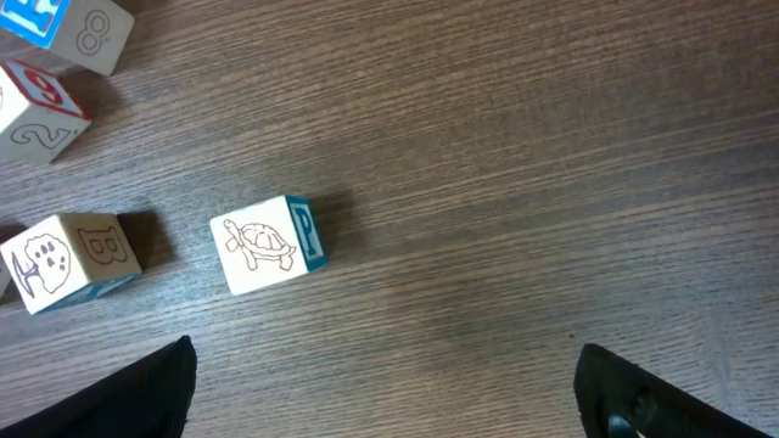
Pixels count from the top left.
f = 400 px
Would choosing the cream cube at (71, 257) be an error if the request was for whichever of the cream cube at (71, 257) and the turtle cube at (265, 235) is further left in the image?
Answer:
no
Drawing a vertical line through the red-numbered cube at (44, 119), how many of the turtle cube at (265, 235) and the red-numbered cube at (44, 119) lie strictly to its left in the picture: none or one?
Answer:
none
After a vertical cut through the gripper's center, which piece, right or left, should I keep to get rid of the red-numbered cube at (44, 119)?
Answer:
right
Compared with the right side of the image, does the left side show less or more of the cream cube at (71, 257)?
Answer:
more
